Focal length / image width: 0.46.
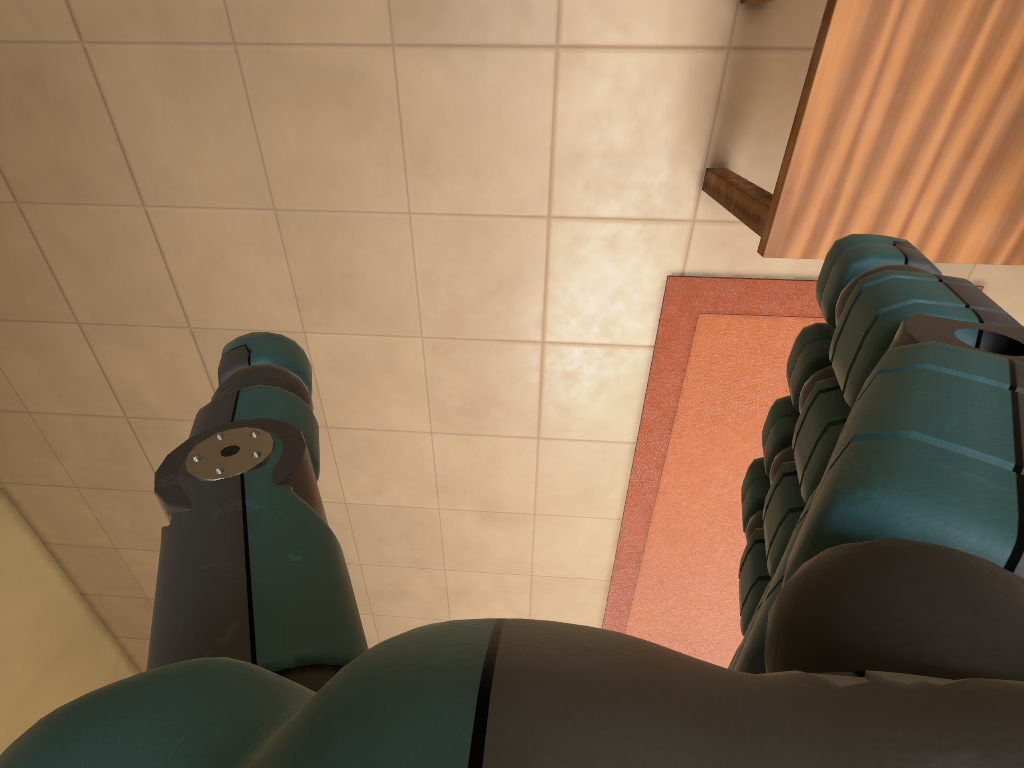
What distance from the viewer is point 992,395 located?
6.5 centimetres

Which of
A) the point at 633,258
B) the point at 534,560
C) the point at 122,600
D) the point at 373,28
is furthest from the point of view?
the point at 122,600

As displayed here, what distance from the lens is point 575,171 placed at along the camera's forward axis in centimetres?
119.7

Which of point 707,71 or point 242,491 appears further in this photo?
point 707,71

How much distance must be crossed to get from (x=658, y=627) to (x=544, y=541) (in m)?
0.706

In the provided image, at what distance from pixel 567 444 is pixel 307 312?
912mm

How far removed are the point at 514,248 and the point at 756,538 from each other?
1224mm

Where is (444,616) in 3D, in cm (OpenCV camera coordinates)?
(-30.6, 105.3, 223.4)

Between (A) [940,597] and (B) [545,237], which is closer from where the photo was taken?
(A) [940,597]

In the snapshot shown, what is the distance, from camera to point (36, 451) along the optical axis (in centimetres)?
184.5

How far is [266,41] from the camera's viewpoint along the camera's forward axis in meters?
1.097

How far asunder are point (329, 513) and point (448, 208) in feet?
4.191

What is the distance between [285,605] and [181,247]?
1.616m

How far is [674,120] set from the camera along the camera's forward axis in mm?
1125

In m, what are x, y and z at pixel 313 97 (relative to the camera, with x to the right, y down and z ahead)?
(-0.463, -0.668, 1.150)

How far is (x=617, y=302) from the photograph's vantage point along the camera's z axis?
1.370 metres

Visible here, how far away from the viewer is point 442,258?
1.337 m

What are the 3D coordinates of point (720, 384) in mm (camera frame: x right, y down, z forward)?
(619, 1, 1464)

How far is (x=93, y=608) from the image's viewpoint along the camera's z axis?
2401mm

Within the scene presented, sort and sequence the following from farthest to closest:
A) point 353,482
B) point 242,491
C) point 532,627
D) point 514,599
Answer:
point 514,599, point 353,482, point 242,491, point 532,627

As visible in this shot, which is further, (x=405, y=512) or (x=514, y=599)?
(x=514, y=599)

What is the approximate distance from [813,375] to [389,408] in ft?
5.125

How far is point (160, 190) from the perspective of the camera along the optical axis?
1.291m
